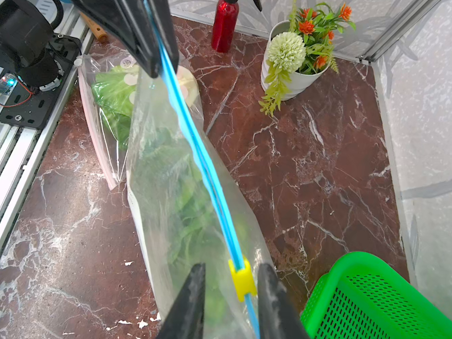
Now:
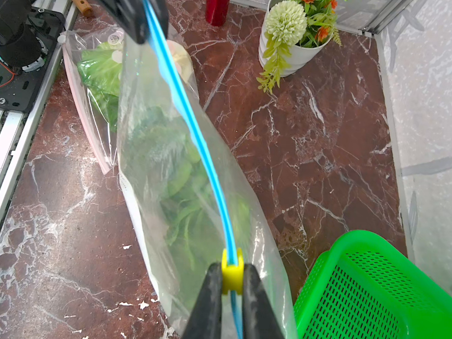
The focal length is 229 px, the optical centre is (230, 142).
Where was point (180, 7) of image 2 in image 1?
[188, 34]
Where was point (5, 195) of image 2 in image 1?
[14, 208]
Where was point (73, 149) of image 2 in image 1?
[81, 165]
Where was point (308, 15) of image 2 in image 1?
[307, 45]
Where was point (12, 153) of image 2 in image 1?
[24, 167]
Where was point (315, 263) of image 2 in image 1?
[316, 285]
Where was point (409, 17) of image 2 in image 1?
[403, 47]
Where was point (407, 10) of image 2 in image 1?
[401, 41]
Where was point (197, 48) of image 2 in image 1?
[203, 72]
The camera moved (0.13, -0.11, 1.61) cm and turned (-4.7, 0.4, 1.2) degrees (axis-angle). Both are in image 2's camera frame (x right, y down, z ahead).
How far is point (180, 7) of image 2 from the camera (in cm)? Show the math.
Same point in image 1: (188, 34)
Lens distortion: small, but non-square pixels can throw off triangulation
Estimated depth ≈ 51.6 cm
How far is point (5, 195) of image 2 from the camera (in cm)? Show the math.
Same point in image 1: (14, 208)
Lens distortion: small, but non-square pixels can throw off triangulation
Estimated depth ≈ 35.0 cm
